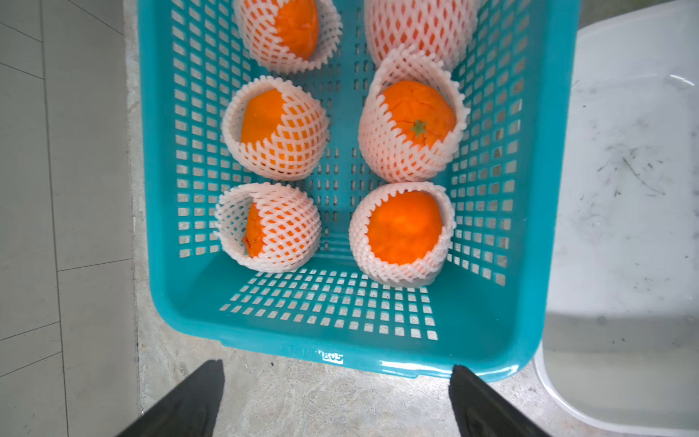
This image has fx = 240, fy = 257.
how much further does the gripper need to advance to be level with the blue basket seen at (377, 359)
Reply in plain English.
That'd be 0.038m.
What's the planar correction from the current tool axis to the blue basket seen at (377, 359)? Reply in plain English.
It's 0.023m to the right and 0.047m down in the gripper's frame.
